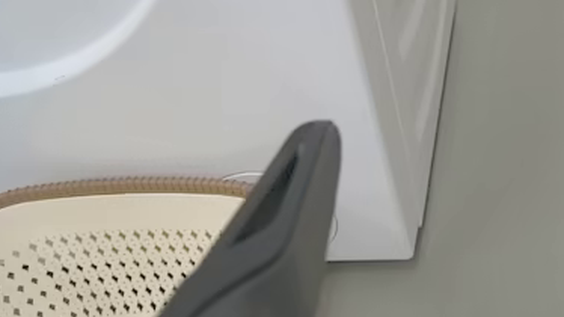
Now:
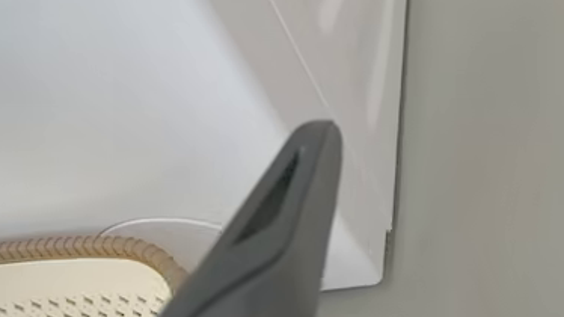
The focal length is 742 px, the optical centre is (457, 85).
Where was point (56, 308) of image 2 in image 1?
[165, 239]
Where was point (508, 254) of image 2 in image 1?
[512, 254]
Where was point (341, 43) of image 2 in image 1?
[408, 71]
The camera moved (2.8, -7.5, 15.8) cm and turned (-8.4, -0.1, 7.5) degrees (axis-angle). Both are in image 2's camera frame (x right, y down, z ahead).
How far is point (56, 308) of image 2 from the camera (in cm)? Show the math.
Same point in image 1: (165, 239)
Lens distortion: small
Corrected for the turn = (165, 239) rotated by (8.4, 0.1, -7.5) degrees = (188, 164)
Disparity in y = 164 − 308 = -144 px
Pixels from centre = 164 − 85 = 79 px
Depth = (focal length × move down − pixels from centre × move ahead) / disparity = (742 × (-7.5) − 79 × 15.8) / (-144) = (-5565 − 1248.2) / (-144) = -6813.2 / (-144) = 47.3 cm
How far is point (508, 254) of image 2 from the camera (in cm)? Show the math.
Same point in image 1: (512, 254)
Lens distortion: small
Corrected for the turn = (512, 254) rotated by (8.4, 0.1, -7.5) degrees = (526, 134)
Disparity in y = 134 − 254 = -120 px
Pixels from centre = 134 − 85 = 49 px
Depth = (focal length × move down − pixels from centre × move ahead) / disparity = (742 × (-7.5) − 49 × 15.8) / (-120) = (-5565 − 774.2) / (-120) = -6339.2 / (-120) = 52.8 cm
